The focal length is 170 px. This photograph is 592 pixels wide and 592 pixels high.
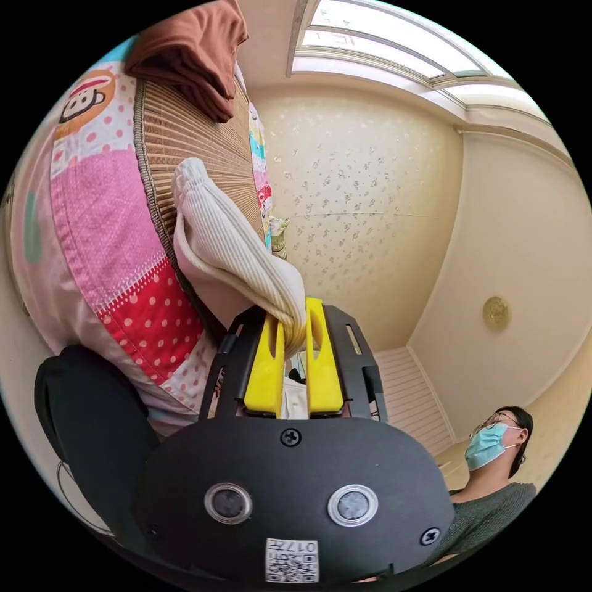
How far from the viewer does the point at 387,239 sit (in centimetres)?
192.8

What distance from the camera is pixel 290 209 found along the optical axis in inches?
65.13

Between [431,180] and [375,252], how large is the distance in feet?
3.923

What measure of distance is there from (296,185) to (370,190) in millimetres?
794

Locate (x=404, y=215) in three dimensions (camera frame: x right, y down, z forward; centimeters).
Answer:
(127.6, -104.3, 171.6)

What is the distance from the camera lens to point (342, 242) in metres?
1.941

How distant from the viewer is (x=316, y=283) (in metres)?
2.290

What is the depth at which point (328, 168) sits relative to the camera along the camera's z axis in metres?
1.401

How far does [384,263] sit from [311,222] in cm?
113.8

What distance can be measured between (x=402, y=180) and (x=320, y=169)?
935 millimetres

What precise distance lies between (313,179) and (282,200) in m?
0.373

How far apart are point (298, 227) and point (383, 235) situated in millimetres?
1047

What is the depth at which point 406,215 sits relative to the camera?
171.3cm

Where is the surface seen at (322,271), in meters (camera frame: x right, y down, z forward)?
(0.308, -0.391, 2.179)

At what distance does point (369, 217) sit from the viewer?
1.753 m

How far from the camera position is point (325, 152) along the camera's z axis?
1.294 m

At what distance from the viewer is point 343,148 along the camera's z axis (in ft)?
4.142

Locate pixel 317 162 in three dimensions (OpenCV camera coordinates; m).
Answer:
(0.187, -1.349, 1.361)
